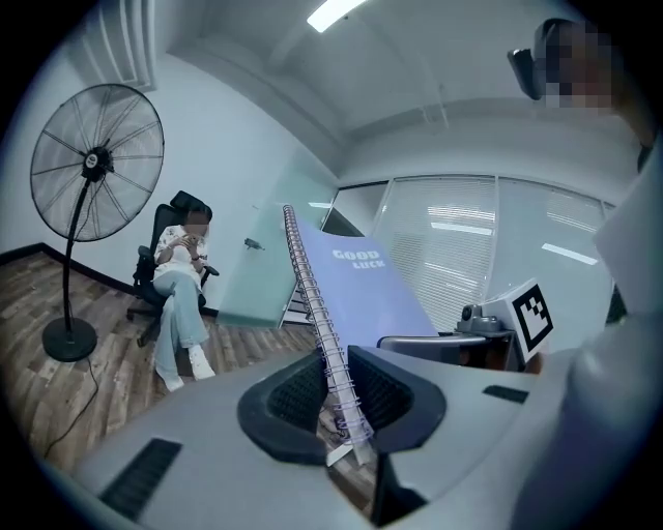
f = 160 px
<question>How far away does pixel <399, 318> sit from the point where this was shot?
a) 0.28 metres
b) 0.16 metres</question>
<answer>b) 0.16 metres</answer>
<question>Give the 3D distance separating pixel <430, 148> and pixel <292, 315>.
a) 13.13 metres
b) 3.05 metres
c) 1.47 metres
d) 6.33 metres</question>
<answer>b) 3.05 metres</answer>
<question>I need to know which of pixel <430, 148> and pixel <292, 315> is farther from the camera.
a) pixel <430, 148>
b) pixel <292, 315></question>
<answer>b) pixel <292, 315></answer>
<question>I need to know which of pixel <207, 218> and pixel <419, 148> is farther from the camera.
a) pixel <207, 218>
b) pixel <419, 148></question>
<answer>b) pixel <419, 148></answer>
